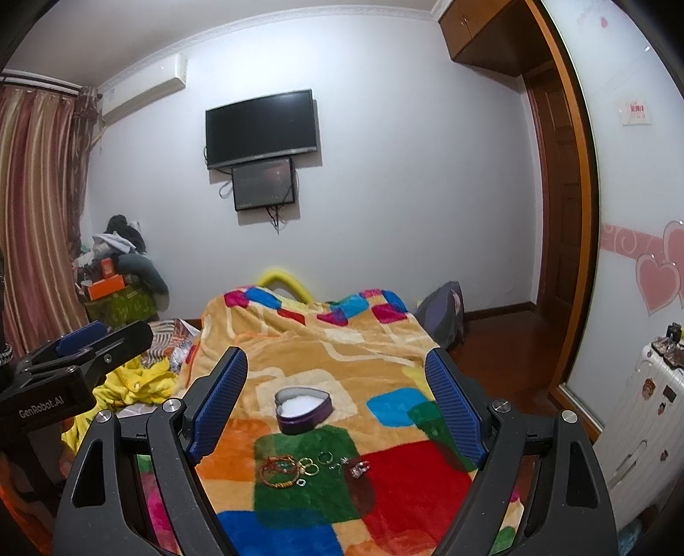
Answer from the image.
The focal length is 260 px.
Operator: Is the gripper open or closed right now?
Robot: The gripper is open.
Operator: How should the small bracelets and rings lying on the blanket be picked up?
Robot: Gently, one at a time
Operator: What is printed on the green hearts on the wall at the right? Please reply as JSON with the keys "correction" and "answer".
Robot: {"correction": "The hearts on the wall are pink, not green.", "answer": "No clear print can be made out on them."}
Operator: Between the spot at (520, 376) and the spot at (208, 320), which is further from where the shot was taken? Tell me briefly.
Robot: The spot at (520, 376) is farther.
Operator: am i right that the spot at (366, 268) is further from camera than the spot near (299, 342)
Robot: yes
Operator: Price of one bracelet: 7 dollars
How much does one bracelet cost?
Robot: 7 dollars
